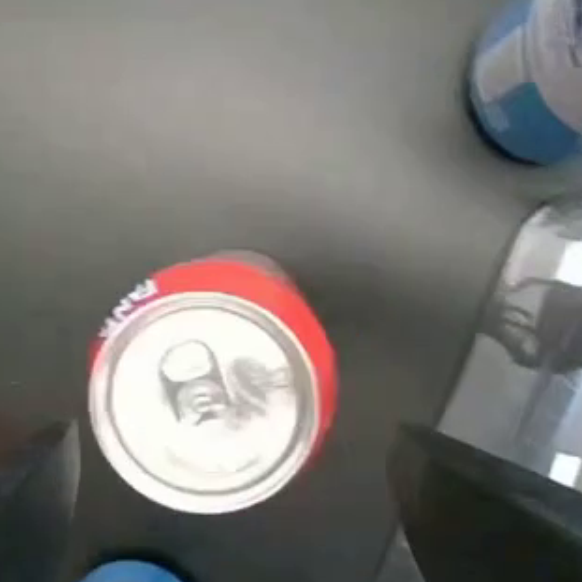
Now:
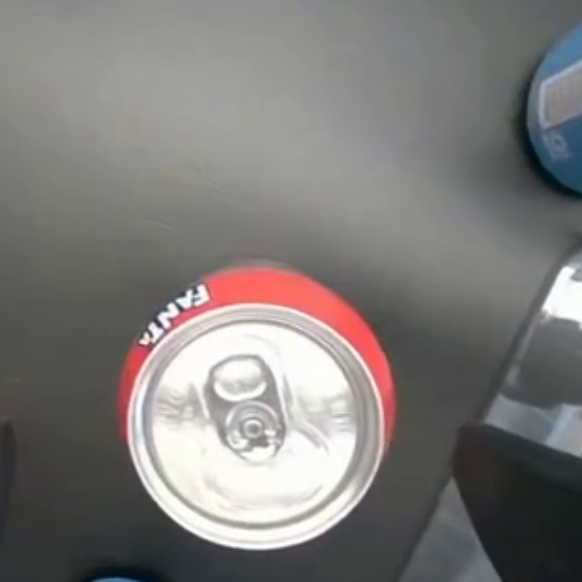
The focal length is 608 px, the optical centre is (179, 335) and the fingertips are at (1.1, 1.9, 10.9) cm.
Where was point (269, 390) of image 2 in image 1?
[213, 369]
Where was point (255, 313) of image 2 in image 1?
[198, 301]
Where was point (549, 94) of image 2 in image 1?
[485, 70]
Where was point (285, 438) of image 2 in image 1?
[232, 411]
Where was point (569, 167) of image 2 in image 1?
[513, 137]
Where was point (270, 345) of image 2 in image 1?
[211, 329]
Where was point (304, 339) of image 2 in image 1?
[244, 322]
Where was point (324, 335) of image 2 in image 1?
[261, 317]
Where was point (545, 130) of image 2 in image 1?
[486, 103]
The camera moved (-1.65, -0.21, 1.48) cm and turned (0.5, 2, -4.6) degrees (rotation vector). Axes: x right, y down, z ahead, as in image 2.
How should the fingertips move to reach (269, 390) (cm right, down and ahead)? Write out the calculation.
Same point in image 1: (213, 369)
Lens distortion: small
Without the rotation = (213, 369) rotated by (-0.5, -2, 4.6) degrees = (189, 376)
Parallax in x = 189 - 269 = -80 px
Pixels from centre = 189 - 179 = 10 px
Depth = (focal length × move right - pixels from centre × move ahead) / parallax = (608 × (-1.65) - 10 × 1.48) / (-80) = (-1003.2 - 14.8) / (-80) = -1018 / (-80) = 12.7 cm
Right of the camera = (x - centre x) × depth / focal length = (269 - 179) × 12.7 / 608 = 1.9 cm
Down from the camera = (y - centre y) × depth / focal length = (390 - 335) × 12.7 / 608 = 1.1 cm
From the fingertips = (right, down, depth) - fingertips = (1.9, 1.1, 12.7) - (1.1, 1.9, 10.9) = (0.8, -0.8, 1.8) cm
If I closed now, would that point be between the fingertips? no
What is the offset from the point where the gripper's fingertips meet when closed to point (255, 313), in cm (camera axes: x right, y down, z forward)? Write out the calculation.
Same point in image 1: (198, 301)
Lens distortion: small
Without the rotation = (198, 301) rotated by (-0.5, -2, 4.6) degrees = (179, 307)
Parallax in x = 179 - 255 = -76 px
Pixels from centre = 179 - 179 = 0 px
Depth = (focal length × move right - pixels from centre × move ahead) / parallax = (608 × (-1.65) - 0 × 1.48) / (-76) = (-1003.2 - 0) / (-76) = -1003.2 / (-76) = 13.2 cm
Right of the camera = (x - centre x) × depth / focal length = (255 - 179) × 13.2 / 608 = 1.6 cm
Down from the camera = (y - centre y) × depth / focal length = (313 - 335) × 13.2 / 608 = -0.5 cm
From the fingertips = (right, down, depth) - fingertips = (1.6, -0.5, 13.2) - (1.1, 1.9, 10.9) = (0.5, -2.4, 2.3) cm
If I closed now, would that point be between the fingertips? no
